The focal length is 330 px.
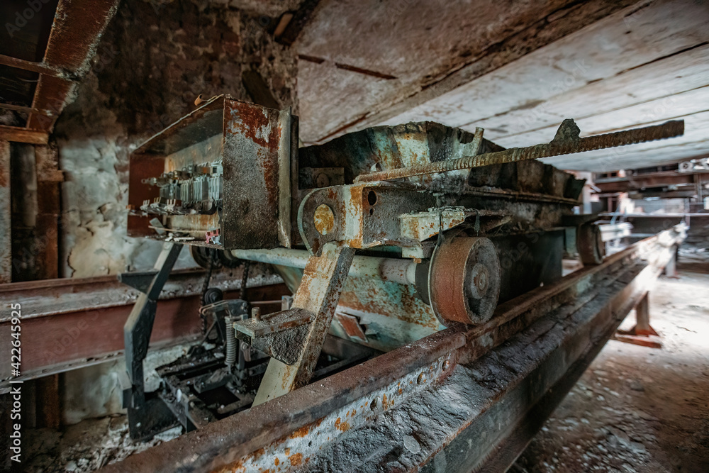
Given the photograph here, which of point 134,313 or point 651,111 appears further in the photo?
point 651,111

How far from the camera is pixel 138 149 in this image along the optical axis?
2.31 metres

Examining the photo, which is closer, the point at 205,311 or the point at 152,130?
the point at 205,311

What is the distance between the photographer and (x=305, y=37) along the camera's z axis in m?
3.28

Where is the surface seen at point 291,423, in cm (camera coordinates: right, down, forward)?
(-16, 48, 85)

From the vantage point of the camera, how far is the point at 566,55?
253cm

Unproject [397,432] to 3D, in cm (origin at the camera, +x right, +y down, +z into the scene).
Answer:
(14, 62, 105)

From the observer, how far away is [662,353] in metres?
3.62

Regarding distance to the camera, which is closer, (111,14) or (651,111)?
(111,14)

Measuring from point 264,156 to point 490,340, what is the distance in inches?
53.6

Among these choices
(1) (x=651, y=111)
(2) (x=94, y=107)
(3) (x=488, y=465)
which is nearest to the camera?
(3) (x=488, y=465)

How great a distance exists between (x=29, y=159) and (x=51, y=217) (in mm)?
443

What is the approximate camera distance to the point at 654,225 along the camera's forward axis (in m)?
9.68

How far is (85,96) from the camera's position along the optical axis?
8.84ft

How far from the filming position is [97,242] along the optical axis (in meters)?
2.81

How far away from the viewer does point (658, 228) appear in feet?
30.8

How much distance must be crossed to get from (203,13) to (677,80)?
4228mm

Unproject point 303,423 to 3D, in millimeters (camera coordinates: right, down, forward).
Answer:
(-134, 494, 881)

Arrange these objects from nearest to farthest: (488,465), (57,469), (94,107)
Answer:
(488,465)
(57,469)
(94,107)

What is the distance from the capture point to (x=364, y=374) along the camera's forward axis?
1.08 m

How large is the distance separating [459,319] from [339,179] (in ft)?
3.25

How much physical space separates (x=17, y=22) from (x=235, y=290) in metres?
2.33

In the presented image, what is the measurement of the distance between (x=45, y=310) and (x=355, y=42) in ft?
10.6
